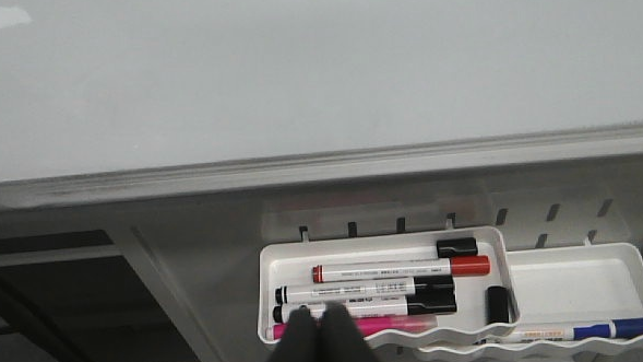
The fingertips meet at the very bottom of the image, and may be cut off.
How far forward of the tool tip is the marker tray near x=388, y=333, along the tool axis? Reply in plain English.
Estimated 237 millimetres.
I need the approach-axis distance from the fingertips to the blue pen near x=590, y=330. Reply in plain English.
The blue pen near x=590, y=330: 262 millimetres.
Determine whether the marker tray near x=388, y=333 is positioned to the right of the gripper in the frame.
Yes.
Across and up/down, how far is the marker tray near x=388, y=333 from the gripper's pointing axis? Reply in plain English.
The gripper should go 52 millimetres to the right and 160 millimetres down.
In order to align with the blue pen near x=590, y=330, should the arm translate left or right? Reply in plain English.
It's right for the blue pen near x=590, y=330.
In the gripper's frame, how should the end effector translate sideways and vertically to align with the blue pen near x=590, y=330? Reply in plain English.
To center the blue pen near x=590, y=330 on the tool axis, the gripper moves 216 millimetres to the right and 176 millimetres down.
